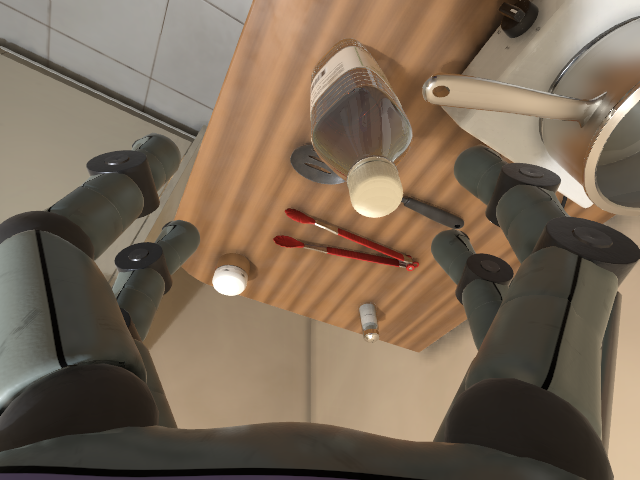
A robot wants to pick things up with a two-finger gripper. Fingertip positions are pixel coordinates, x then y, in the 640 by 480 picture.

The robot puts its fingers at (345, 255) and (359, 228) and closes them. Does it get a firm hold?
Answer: Yes

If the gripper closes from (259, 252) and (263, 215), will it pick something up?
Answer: No

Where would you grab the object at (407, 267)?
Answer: [[341, 257], [359, 226]]

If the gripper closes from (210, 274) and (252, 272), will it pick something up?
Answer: Yes

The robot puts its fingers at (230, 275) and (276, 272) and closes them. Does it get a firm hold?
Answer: No

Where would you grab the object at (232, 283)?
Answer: [[209, 269], [253, 278]]

